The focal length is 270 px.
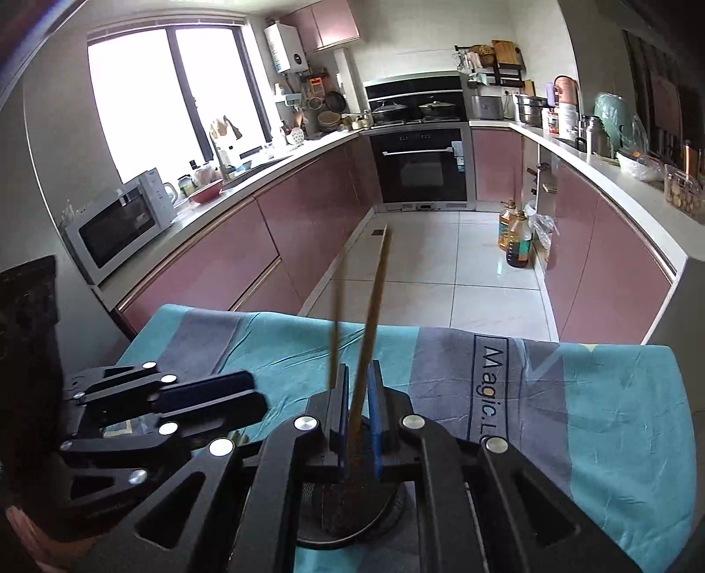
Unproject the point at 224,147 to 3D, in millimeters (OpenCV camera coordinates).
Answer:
(-778, -947, 1285)

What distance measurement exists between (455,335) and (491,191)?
6.758 feet

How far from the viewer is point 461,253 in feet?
5.314

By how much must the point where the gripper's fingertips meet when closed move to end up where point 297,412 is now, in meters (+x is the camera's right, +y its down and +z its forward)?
(-0.060, 0.074, 0.132)

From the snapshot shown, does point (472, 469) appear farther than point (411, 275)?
No

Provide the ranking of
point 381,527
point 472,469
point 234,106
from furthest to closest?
1. point 234,106
2. point 381,527
3. point 472,469

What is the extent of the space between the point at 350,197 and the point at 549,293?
1.485 m

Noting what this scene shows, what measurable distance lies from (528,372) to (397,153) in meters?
2.064

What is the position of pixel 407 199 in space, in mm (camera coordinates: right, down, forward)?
(450, -897, 2151)

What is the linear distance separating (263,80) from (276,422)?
2387 millimetres

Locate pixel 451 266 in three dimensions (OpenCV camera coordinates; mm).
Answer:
(584, -231, 1541)

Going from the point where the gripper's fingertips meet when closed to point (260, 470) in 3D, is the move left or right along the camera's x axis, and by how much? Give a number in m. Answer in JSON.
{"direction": "left", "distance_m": 0.025}

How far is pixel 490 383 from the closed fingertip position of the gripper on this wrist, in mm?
165

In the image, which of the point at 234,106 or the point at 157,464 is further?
the point at 234,106

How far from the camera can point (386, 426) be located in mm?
78

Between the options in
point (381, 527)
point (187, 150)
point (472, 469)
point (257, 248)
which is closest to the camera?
point (472, 469)

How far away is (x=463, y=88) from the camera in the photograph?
1.623 metres

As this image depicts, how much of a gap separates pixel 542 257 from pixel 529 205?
433 millimetres

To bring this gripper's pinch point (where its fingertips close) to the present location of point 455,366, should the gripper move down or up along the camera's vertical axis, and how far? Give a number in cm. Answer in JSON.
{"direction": "down", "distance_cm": 2.3}

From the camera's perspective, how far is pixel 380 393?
9.4cm

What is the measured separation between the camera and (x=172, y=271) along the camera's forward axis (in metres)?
0.705

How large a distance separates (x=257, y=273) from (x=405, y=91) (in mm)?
2024

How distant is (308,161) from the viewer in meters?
1.355

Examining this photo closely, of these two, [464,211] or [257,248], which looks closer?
[257,248]

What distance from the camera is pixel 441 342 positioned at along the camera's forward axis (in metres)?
0.270

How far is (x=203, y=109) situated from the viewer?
123.7 centimetres

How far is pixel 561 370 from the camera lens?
0.210 m
